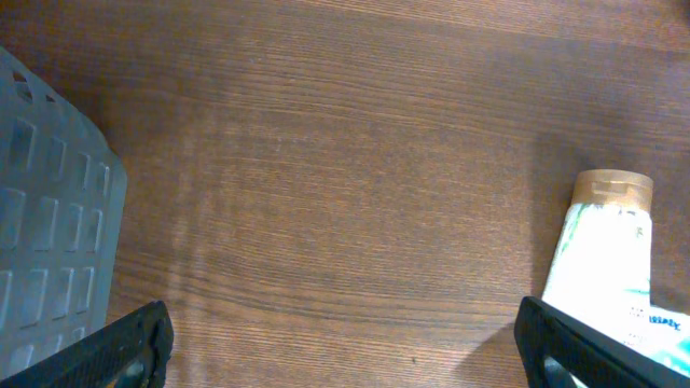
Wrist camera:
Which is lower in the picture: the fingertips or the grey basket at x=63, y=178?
The fingertips.
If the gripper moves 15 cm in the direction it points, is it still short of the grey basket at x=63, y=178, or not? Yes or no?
No.
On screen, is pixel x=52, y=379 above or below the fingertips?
Below.
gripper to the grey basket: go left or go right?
Left.
